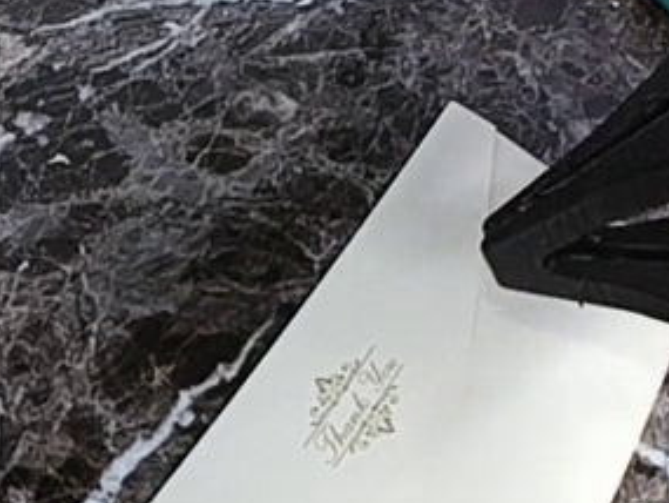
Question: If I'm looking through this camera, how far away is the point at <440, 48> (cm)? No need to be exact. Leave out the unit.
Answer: 28

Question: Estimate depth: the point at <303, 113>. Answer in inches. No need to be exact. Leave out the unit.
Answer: 10

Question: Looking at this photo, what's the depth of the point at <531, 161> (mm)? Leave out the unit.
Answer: 270

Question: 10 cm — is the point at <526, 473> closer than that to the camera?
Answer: No.

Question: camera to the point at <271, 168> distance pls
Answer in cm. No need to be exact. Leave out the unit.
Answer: 24

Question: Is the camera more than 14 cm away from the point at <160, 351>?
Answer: Yes.

